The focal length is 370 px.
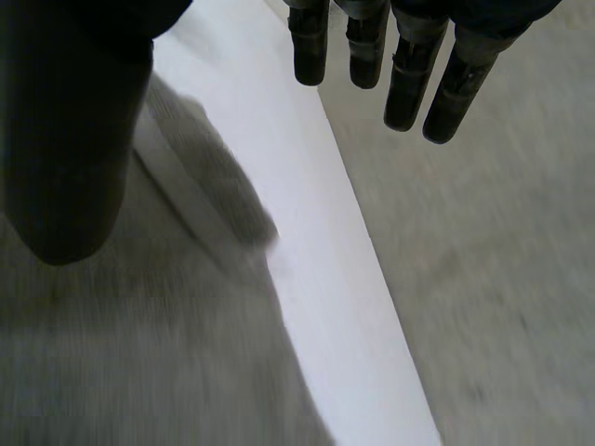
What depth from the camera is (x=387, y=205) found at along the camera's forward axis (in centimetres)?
64.2

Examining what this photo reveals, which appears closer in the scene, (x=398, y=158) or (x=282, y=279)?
(x=282, y=279)

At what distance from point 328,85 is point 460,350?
0.55m

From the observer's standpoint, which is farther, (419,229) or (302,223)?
(419,229)

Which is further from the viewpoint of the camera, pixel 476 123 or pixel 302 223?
pixel 476 123

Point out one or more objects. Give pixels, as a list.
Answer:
- towel (120,353)

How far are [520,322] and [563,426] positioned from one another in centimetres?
13.1

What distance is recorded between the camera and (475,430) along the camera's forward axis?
51.1cm

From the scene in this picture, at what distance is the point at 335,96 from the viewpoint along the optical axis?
743 mm

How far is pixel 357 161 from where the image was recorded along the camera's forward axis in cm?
68.9

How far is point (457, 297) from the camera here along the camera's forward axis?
0.56m

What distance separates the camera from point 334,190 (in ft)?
1.96

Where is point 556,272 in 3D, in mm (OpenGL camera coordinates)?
(358, -72, -495)

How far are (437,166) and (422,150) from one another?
3.9cm

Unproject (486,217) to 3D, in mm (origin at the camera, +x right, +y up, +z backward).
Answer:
(293, 3, -554)

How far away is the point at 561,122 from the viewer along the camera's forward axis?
0.52 metres

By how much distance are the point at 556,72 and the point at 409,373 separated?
49.7 cm

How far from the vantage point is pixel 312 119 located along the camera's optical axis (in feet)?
2.17
